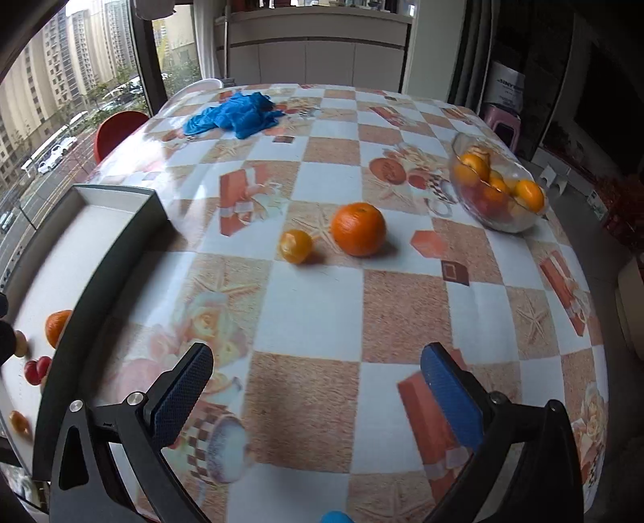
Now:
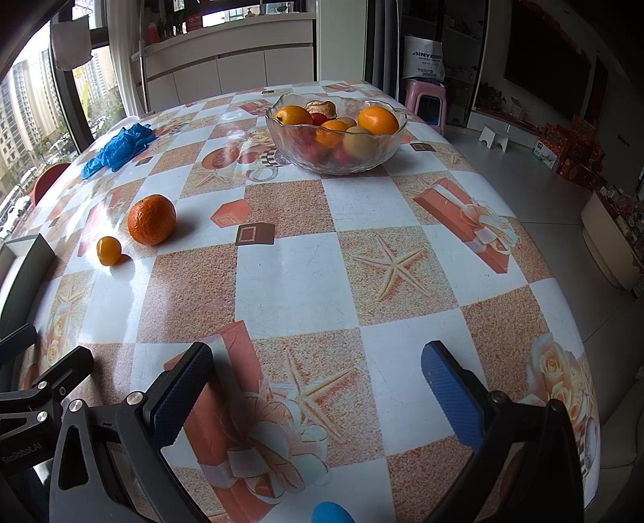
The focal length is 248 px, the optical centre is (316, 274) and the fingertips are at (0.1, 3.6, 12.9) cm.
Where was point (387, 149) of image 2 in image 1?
[535, 222]
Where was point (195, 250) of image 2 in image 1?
[407, 274]
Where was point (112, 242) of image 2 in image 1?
[307, 239]
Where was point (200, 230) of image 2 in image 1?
[404, 253]
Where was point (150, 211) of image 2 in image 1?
[373, 222]
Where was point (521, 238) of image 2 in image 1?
[592, 311]
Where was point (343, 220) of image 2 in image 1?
[506, 275]
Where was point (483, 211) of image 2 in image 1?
[575, 285]
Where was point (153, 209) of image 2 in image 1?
[375, 221]
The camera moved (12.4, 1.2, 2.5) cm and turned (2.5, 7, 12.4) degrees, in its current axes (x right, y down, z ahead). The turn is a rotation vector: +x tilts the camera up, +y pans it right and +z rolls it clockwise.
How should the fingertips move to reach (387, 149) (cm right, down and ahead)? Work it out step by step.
Same point in image 1: (535, 222)
Lens distortion: too large to triangulate
Estimated depth ≈ 17.2 cm
Right of the camera ≈ 5.7 cm
Down from the camera ≈ -9.9 cm
Offset = (right, down, depth) - fingertips = (5.7, -9.9, 17.2) - (0.1, 3.6, 12.9) = (5.6, -13.5, 4.3) cm
If I closed now, would that point be between the fingertips? no
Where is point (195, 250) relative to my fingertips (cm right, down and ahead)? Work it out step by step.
Same point in image 1: (407, 274)
Lens distortion: too large to triangulate
Estimated depth ≈ 15.1 cm
Right of the camera ≈ -8.1 cm
Down from the camera ≈ -1.6 cm
Offset = (right, down, depth) - fingertips = (-8.1, -1.6, 15.1) - (0.1, 3.6, 12.9) = (-8.2, -5.2, 2.2) cm
If I closed now, would that point be between the fingertips? no
